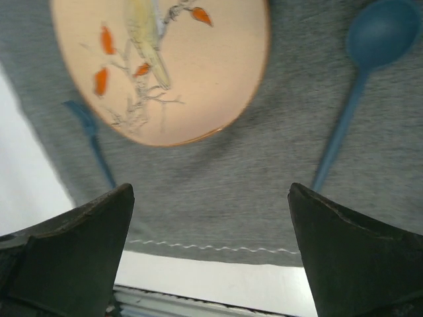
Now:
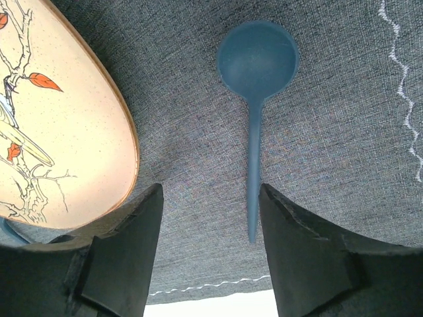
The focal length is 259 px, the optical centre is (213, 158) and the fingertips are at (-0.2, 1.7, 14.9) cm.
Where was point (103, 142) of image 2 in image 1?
[224, 76]
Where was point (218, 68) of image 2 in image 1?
[347, 36]
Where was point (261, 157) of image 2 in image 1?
[348, 124]
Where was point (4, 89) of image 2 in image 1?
[166, 16]
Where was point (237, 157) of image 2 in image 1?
[328, 119]
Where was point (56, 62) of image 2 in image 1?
[221, 1]
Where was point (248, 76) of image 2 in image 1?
[367, 48]
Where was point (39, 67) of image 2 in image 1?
[205, 3]
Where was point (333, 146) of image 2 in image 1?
[416, 127]
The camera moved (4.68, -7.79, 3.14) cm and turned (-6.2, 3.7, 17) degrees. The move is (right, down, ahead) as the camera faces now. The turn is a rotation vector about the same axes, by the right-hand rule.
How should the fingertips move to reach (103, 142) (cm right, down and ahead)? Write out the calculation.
Same point in image 1: (224, 76)
Lens distortion: small
With the camera's turn undone = (224, 76) rotated by (6.2, -3.7, -17) degrees = (178, 47)
Shift in y = 47 − 142 = -95 px
Pixels from centre = 47 − 158 = -111 px
Depth = (focal length × move down − pixels from centre × move ahead) / shift = (259 × (-7.79) − (-111) × 3.14) / (-95) = (-2017.61 − (-348.54)) / (-95) = -1669.07 / (-95) = 17.6 cm
Right of the camera = (x − centre x) × depth / focal length = (103 − 213) × 17.6 / 259 = -7.5 cm
Down from the camera = (y − centre y) × depth / focal length = (142 − 158) × 17.6 / 259 = -1.1 cm
From the fingertips = (right, down, depth) − fingertips = (-7.5, -1.1, 17.6) − (-0.2, 1.7, 14.9) = (-7.3, -2.8, 2.7) cm
Would closing now pinch that exact spot? no
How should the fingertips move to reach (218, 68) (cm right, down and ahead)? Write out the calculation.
Same point in image 1: (347, 36)
Lens distortion: small
With the camera's turn undone = (347, 36) rotated by (6.2, -3.7, -17) degrees = (288, -30)
Shift in y = -30 − 68 = -98 px
Pixels from centre = -30 − 158 = -188 px
Depth = (focal length × move down − pixels from centre × move ahead) / shift = (259 × (-7.79) − (-188) × 3.14) / (-98) = (-2017.61 − (-590.32)) / (-98) = -1427.29 / (-98) = 14.6 cm
Right of the camera = (x − centre x) × depth / focal length = (218 − 213) × 14.6 / 259 = 0.3 cm
Down from the camera = (y − centre y) × depth / focal length = (68 − 158) × 14.6 / 259 = -5.1 cm
From the fingertips = (right, down, depth) − fingertips = (0.3, -5.1, 14.6) − (-0.2, 1.7, 14.9) = (0.5, -6.8, -0.3) cm
Would closing now pinch that exact spot? no
